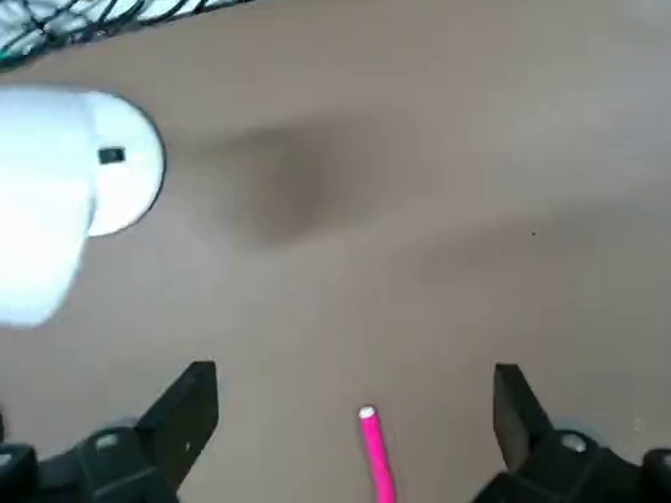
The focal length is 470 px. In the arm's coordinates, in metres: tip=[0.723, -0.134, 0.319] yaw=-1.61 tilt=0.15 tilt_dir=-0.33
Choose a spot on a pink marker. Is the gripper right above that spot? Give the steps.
Pink marker: pixel (369, 417)
Going straight down, the gripper lands at: (367, 273)
Offset right in the picture ≈ 0.001 m
Offset up in the picture ≈ -0.143 m
Picture right, in the arm's axes = (cos(yaw), sin(yaw)) = (cos(-1.61), sin(-1.61)) = (-0.039, -0.999)
Picture up, in the arm's axes = (-sin(yaw), cos(yaw)) = (0.999, -0.039)
Move = offset right × picture right + offset up × picture up = 0.001 × (-0.039, -0.999) + (-0.143) × (0.999, -0.039) = (-0.143, 0.005) m
New position = tip + move = (0.723, -0.134) + (-0.143, 0.005) = (0.580, -0.129) m
Length of the move = √((-0.143)² + 0.005²) = 0.143 m
Lined up (within 0.02 m)? 0.143 ≥ 0.02, so no
